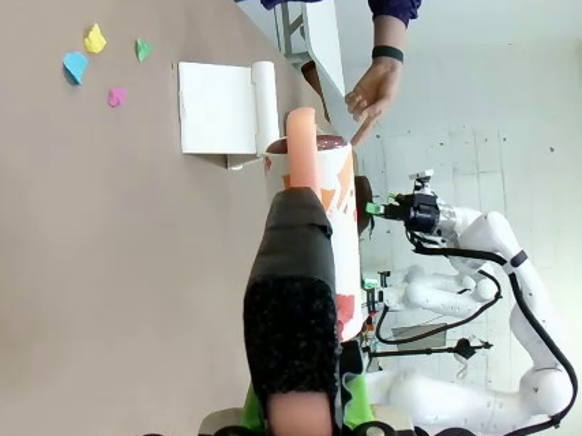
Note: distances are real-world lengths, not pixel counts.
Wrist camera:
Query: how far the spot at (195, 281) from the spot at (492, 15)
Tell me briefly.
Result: I get 358.7 cm.
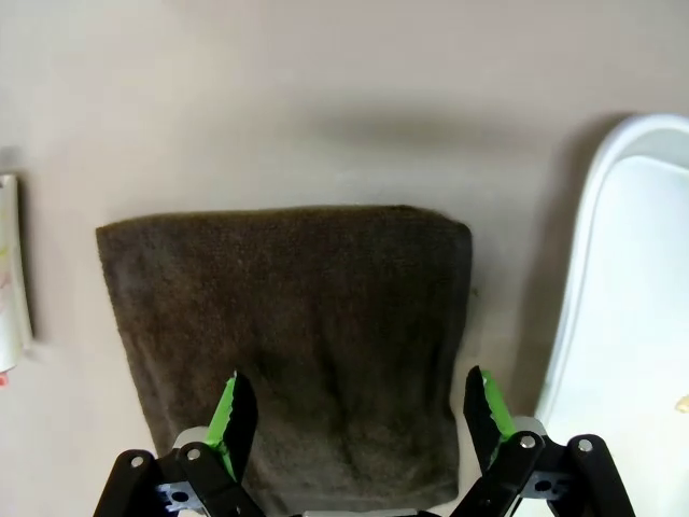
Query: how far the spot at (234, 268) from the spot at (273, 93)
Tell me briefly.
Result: I get 7.6 cm.
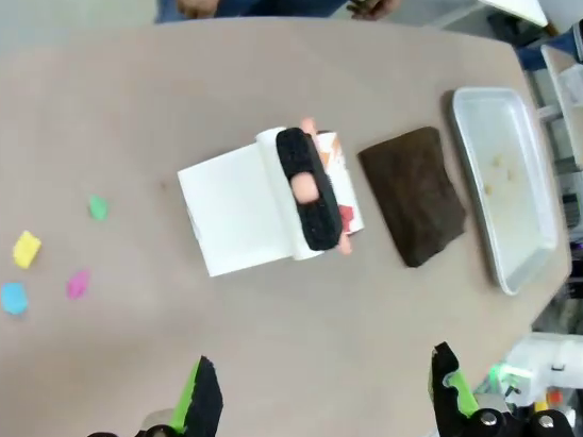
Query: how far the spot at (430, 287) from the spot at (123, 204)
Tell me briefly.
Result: I get 40.1 cm.
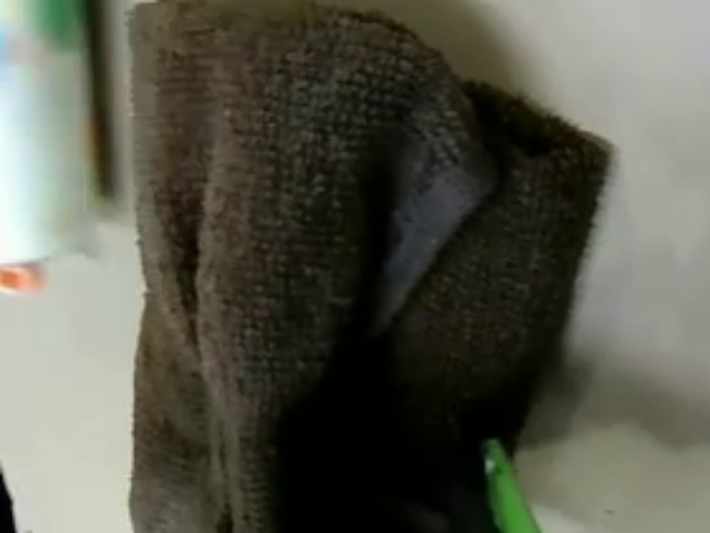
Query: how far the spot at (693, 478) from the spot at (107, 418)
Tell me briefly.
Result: I get 18.1 cm.
